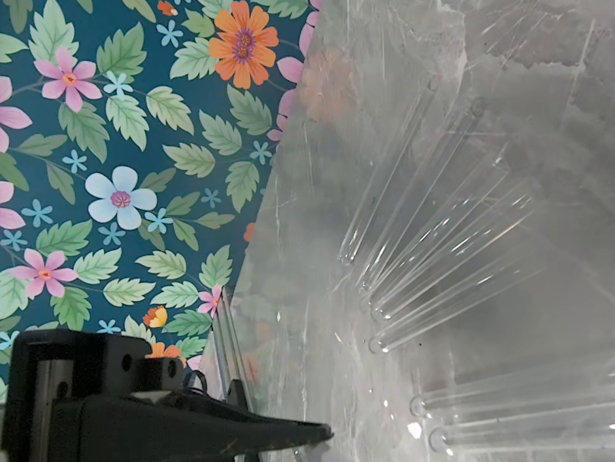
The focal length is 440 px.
[request] Depth check: is point x=363, y=48 in front of point x=408, y=392 from the camera's point of view?
Options: Yes | No
[reply] No
[request] How far does the camera sit from point x=387, y=256?
Options: 65.1 cm | 32.0 cm
[reply] 32.0 cm
[request] Give me the range from the camera to point x=596, y=162.
Options: 9.0 cm | 4.5 cm | 35.7 cm | 18.0 cm
[reply] 18.0 cm
[request] Is point x=65, y=289 less than 160 cm away from where the picture was taken?
Options: No | Yes
[reply] Yes
